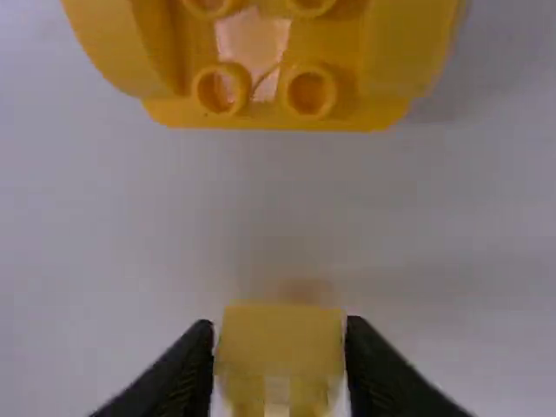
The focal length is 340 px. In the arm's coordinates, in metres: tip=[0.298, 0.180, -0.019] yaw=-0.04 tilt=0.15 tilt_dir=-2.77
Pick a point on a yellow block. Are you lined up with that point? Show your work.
Yellow block: pixel (280, 352)
Where the gripper would land: (281, 337)
Offset right in the image ≈ 0.001 m
Offset up in the image ≈ 0.005 m (measured in the arm's xy plane; from this camera angle, the point appears below the landing spot)
Image right, in the arm's axes = (cos(yaw), sin(yaw)) = (cos(-0.04), sin(-0.04)) = (0.999, -0.040)
Image up, in the arm's axes = (-sin(yaw), cos(yaw)) = (0.040, 0.999)
Move = offset right × image right + offset up × image up = 0.001 × (0.999, -0.040) + 0.005 × (0.040, 0.999) = (0.001, 0.005) m
Goal = tip + move = (0.298, 0.180) + (0.001, 0.005) = (0.299, 0.185) m
Distance to move = √(0.001² + 0.005²) = 0.005 m
Lined up (within 0.02 m)? 0.005 < 0.02, so yes
